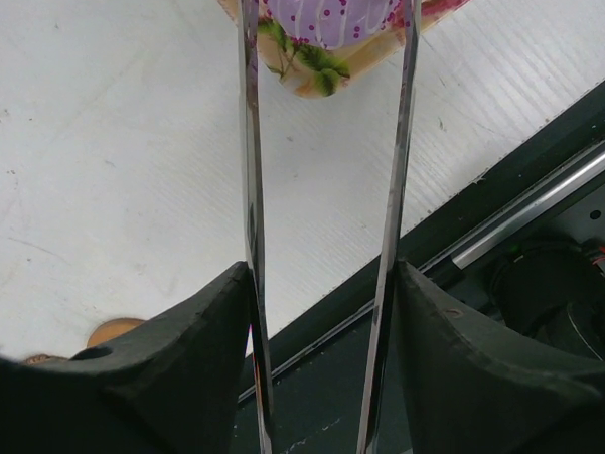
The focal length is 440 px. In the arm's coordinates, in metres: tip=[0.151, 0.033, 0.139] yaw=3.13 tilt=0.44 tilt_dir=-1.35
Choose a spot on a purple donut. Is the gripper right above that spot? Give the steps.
Purple donut: pixel (328, 16)
Where the gripper would land: (346, 155)
Gap right in the picture ≈ -0.006 m
Gap up in the picture ≈ 0.077 m
Picture right, in the arm's axes = (cos(yaw), sin(yaw)) = (cos(3.13), sin(3.13)) = (-1.000, 0.012)
Picture up, in the arm's axes = (-sin(yaw), cos(yaw)) = (-0.012, -1.000)
Move = gap right · picture right + gap up · picture up = -0.006 · (-1.000, 0.012) + 0.077 · (-0.012, -1.000) = (0.005, -0.077) m
Target = tip + move = (0.151, 0.033) + (0.005, -0.077) = (0.156, -0.044) m
Distance to move = √(0.005² + (-0.077)²) = 0.077 m
Lined up (within 0.02 m)? 0.077 ≥ 0.02, so no
